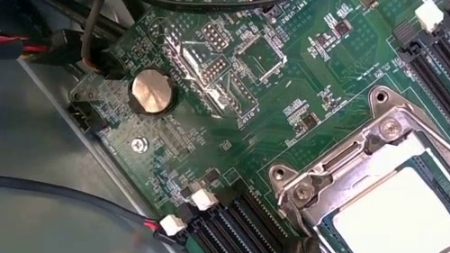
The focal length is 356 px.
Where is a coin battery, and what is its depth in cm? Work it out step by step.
Pixel: (152, 93)
Edges: (139, 72), (166, 107)
Apparent span = √((166 - 139)² + (107 - 72)²) = 44 px
Real span ≈ 2.0 cm
Depth = focal length · real span / apparent span = 356 · 2.0 / 44 = 16.2 cm
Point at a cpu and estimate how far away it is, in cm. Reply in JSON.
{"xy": [401, 221], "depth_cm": 14.9}
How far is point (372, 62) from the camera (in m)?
0.147
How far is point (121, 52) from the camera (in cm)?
16.8
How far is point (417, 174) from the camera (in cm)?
14.4
